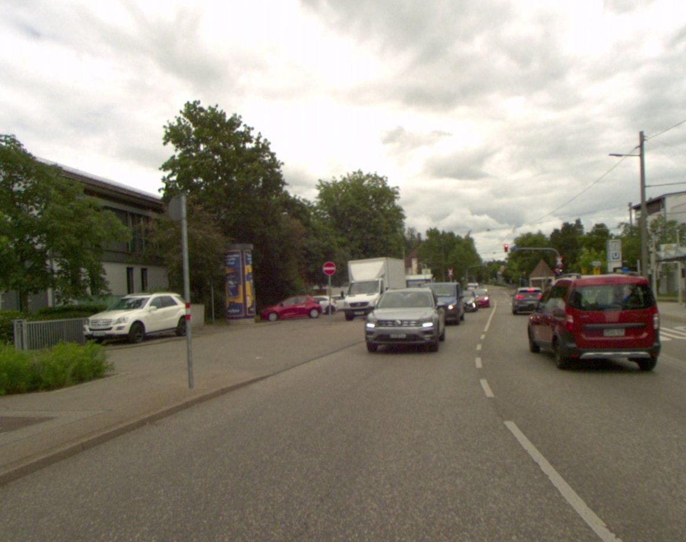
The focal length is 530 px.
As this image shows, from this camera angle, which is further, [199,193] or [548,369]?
[199,193]

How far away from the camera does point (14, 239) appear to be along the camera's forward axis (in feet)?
68.8

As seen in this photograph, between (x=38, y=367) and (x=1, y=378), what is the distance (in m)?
0.76

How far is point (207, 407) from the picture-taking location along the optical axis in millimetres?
7632

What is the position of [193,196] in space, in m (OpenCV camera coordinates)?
(-8.21, -4.01, 29.38)

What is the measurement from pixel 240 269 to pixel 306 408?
805 inches

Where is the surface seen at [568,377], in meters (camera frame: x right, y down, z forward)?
(4.03, 1.90, 9.45)

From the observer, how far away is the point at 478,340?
52.8ft

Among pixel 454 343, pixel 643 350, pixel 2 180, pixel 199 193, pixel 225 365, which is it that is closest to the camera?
pixel 643 350

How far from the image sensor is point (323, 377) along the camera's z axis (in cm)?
1030

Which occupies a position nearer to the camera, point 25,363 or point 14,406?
point 14,406

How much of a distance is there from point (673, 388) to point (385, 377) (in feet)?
15.5

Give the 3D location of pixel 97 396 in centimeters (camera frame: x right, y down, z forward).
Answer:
(-415, 213, 890)

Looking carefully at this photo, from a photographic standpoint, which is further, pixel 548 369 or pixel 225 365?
pixel 225 365

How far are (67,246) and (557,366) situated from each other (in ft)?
51.1

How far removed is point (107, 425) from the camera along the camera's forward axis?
21.5 ft

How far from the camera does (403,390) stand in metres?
8.65

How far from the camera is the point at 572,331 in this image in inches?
356

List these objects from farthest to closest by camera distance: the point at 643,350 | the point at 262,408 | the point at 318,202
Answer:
the point at 318,202
the point at 643,350
the point at 262,408

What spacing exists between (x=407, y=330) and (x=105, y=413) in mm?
7694

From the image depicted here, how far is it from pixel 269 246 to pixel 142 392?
26.9 meters

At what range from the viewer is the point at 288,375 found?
10606 mm

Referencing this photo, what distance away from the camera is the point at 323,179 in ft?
244
